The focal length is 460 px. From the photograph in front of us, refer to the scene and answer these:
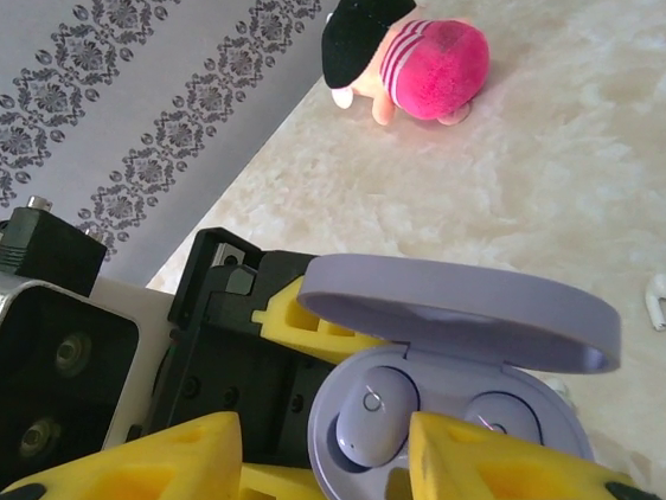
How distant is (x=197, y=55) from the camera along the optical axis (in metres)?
0.558

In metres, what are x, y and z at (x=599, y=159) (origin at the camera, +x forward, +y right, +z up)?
(0.336, 0.192, 0.065)

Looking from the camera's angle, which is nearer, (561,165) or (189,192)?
(561,165)

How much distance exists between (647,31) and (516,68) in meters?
0.099

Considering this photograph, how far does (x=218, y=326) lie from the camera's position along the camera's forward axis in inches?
5.30

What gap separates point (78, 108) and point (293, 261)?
1.621ft

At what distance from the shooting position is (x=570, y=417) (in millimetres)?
88

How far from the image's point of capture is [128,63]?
51.9 cm

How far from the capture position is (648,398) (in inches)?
9.96

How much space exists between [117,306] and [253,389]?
4.9 cm

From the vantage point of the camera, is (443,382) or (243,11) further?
(243,11)

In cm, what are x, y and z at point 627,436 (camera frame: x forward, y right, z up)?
(25.0, 15.9, -10.1)

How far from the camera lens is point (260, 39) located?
592mm

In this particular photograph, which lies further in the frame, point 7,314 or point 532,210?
point 532,210

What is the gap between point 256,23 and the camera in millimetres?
580

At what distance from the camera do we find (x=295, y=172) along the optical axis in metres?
0.529

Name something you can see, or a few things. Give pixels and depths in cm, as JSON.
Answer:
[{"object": "white earbud", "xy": [660, 287], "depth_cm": 26.9}]

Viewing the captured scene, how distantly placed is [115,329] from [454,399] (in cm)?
8.0
